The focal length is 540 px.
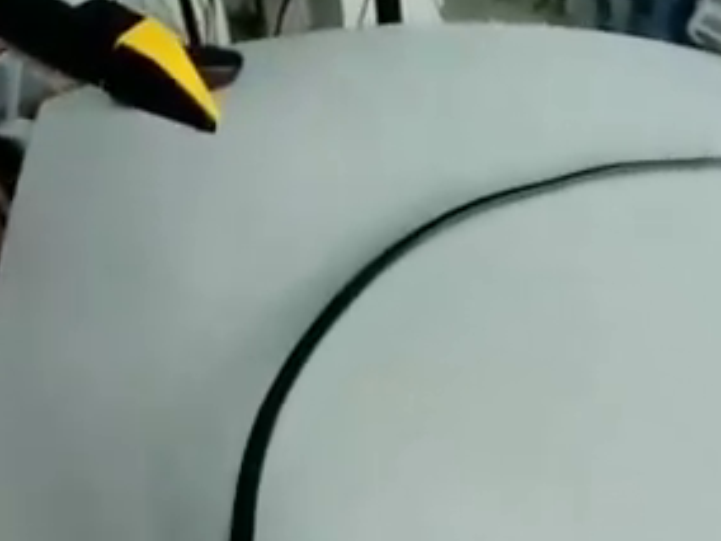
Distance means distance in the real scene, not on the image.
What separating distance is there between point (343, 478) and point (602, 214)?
19.6cm

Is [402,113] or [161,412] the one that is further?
[402,113]

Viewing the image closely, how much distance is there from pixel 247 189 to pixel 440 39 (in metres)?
0.310

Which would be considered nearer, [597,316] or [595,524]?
[595,524]

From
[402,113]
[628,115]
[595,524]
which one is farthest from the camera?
[628,115]

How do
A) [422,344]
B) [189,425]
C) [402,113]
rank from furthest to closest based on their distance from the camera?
1. [402,113]
2. [422,344]
3. [189,425]

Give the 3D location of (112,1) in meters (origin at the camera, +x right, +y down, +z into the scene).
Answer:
(-0.081, -0.107, 0.168)

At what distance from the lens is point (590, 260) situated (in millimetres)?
228

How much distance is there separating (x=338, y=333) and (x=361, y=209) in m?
0.079

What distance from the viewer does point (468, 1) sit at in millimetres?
3597

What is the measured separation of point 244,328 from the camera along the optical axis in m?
0.191

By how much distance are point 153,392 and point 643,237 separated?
23.7 cm

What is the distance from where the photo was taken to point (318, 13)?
205.0cm

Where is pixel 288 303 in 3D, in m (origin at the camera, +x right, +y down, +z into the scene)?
(-0.027, 0.012, 0.201)

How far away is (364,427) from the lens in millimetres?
160

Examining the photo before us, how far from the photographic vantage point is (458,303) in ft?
0.665

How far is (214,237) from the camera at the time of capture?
0.769ft

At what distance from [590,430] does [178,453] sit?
13.4 centimetres

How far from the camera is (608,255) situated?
233 mm

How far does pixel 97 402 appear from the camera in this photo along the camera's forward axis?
0.542ft

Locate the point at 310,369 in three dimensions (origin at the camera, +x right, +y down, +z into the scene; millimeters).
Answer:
(-16, 33, 177)

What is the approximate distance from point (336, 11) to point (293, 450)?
1977 mm

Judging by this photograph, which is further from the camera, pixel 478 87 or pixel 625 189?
pixel 478 87
